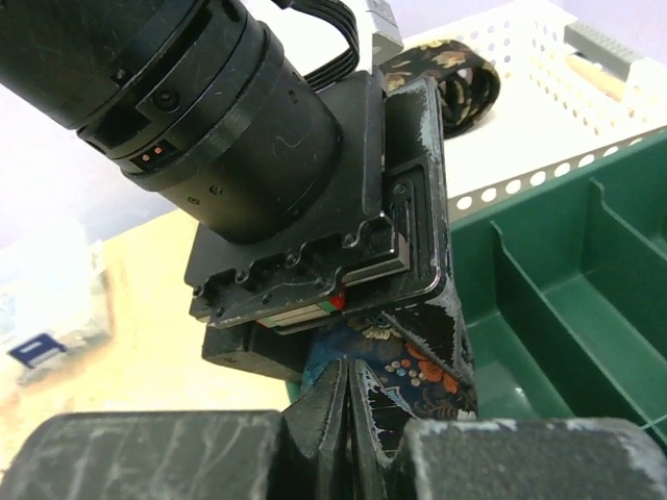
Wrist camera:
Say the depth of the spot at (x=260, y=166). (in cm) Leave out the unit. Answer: 12.4
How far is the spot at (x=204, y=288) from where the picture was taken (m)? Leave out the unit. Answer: 0.151
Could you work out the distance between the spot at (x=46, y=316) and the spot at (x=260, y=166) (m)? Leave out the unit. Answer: 0.298
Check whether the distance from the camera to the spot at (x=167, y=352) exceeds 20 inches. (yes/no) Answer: No.
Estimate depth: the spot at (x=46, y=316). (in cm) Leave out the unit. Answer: 34.0
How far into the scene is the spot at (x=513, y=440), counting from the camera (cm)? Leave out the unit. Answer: 3.2
